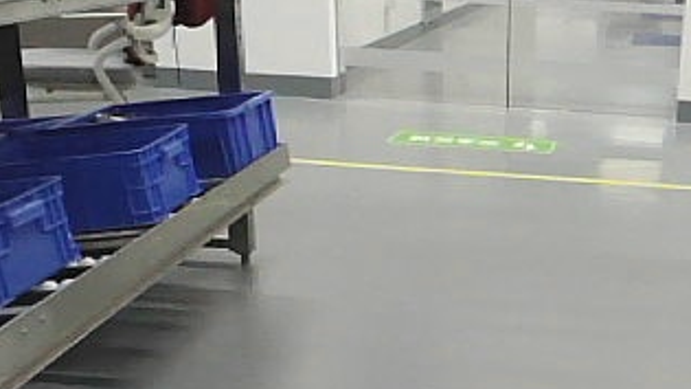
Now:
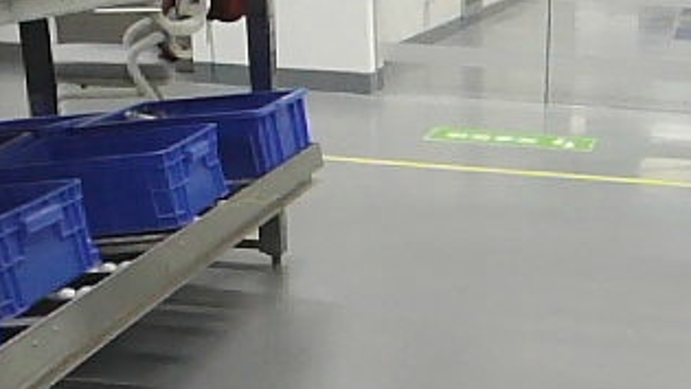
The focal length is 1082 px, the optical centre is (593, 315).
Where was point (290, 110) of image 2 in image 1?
[259, 112]
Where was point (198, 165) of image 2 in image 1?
[172, 164]
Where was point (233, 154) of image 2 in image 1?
[205, 154]
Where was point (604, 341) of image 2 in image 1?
[567, 332]
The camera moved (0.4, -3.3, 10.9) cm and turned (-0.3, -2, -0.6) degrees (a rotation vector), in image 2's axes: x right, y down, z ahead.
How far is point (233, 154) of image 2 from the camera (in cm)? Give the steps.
Same point in image 1: (205, 154)
Lens distortion: small
Without the rotation = (205, 154) rotated by (0.3, 2, 0.6) degrees = (249, 146)
Shift in x = 249 - 233 = 16 px
Pixels from centre = 249 - 593 = -344 px
Depth = (focal length × move right - pixels from centre × move ahead) / shift = (1082 × 0.4 - (-344) × 10.9) / 16 = (432.8 - (-3749.6)) / 16 = 4182.4 / 16 = 261.4 cm
